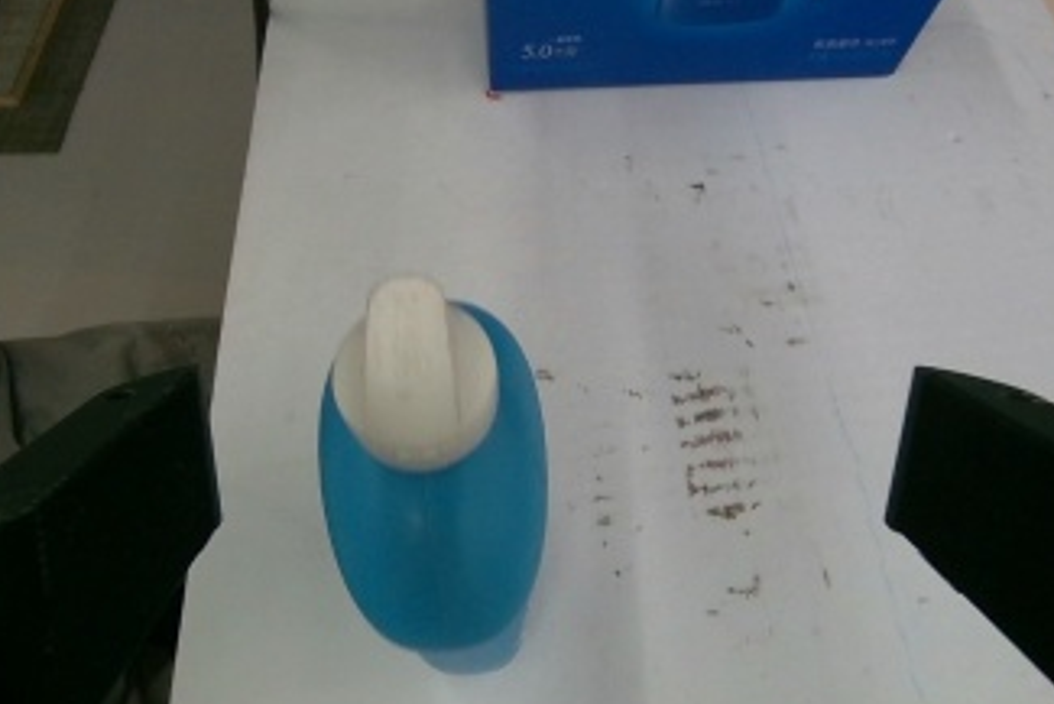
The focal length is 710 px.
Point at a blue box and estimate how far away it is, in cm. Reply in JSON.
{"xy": [595, 21], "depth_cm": 38.4}
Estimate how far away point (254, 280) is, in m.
0.38
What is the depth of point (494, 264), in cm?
37.3
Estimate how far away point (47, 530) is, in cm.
6.2
